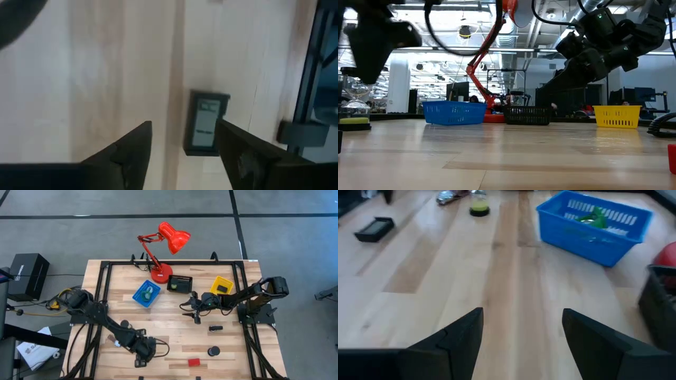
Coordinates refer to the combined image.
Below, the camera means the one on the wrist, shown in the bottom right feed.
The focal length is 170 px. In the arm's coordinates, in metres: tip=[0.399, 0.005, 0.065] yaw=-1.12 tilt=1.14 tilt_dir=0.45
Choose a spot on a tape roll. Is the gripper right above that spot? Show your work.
Tape roll: pixel (479, 212)
Going straight down, the gripper lands at: (516, 362)
Error right in the picture: about -0.071 m
Error up in the picture: about 0.304 m
Picture right, in the arm's axes = (cos(yaw), sin(yaw)) = (cos(-1.12), sin(-1.12)) = (0.436, -0.900)
Picture up, in the arm's axes = (-sin(yaw), cos(yaw)) = (0.900, 0.436)
Move = error right * picture right + error up * picture up = -0.071 * (0.436, -0.900) + 0.304 * (0.900, 0.436) = (0.243, 0.196) m
Goal = tip + move = (0.399, 0.005) + (0.243, 0.196) = (0.642, 0.201) m
Length of the move = sqrt(0.243^2 + 0.196^2) = 0.312 m
Lined up (within 0.02 m)? 0.312 >= 0.02, so no
